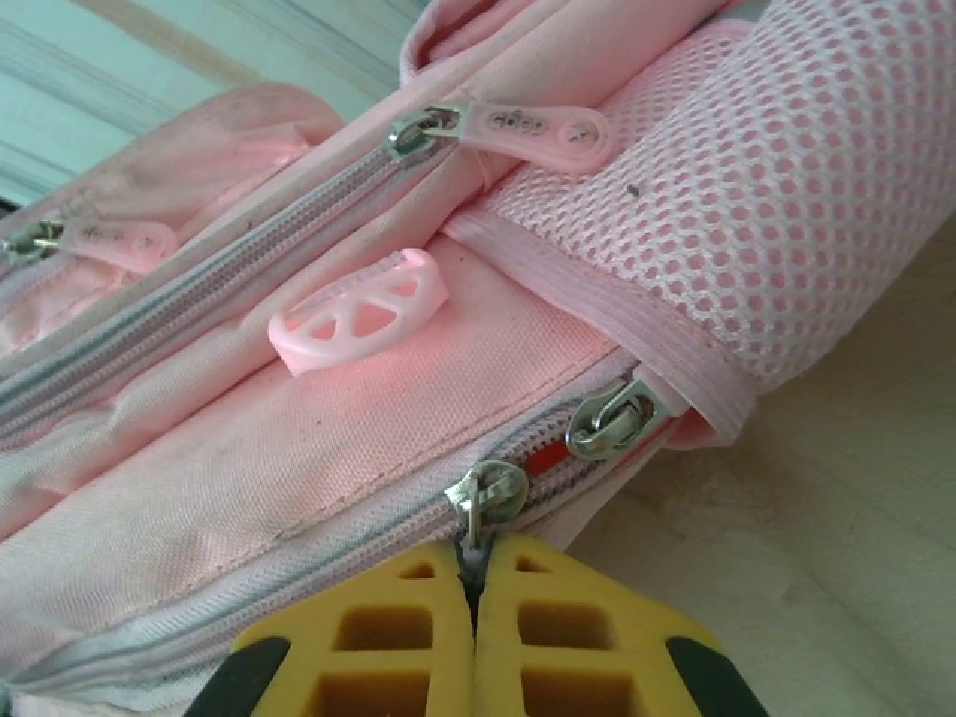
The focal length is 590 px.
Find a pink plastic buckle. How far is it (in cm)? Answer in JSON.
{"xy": [326, 332], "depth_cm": 11.1}
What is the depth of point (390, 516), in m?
0.097
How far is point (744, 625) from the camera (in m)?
0.196
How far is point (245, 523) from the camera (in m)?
0.103
